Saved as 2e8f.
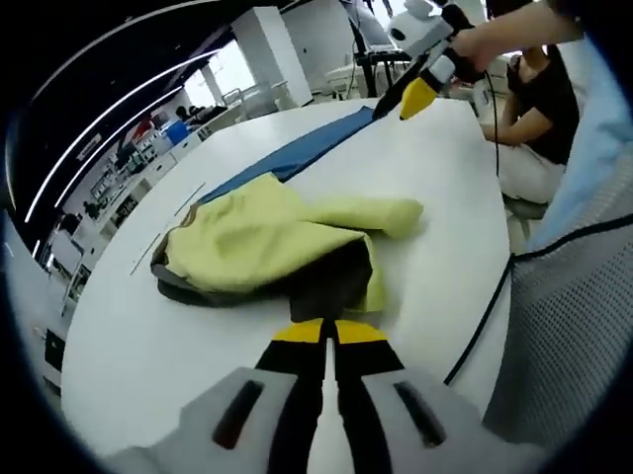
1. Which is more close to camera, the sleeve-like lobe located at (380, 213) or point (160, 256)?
the sleeve-like lobe located at (380, 213)
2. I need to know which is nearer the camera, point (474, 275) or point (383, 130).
point (474, 275)
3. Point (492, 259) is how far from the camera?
13.6 cm
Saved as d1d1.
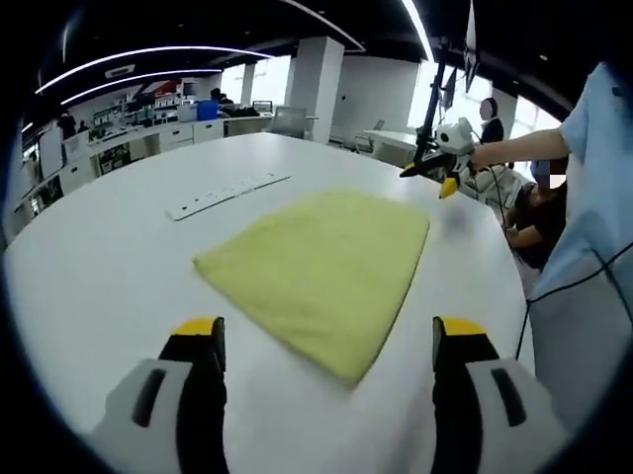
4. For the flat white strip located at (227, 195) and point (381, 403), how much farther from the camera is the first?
24.3 cm
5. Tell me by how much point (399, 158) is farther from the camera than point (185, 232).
190.3 cm
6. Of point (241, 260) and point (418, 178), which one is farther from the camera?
point (418, 178)
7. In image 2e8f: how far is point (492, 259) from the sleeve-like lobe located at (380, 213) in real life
11.1 cm
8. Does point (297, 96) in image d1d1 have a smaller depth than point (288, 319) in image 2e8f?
nope
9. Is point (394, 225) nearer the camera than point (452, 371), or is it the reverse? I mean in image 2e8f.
point (452, 371)
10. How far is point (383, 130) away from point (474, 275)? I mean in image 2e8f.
30.1 cm
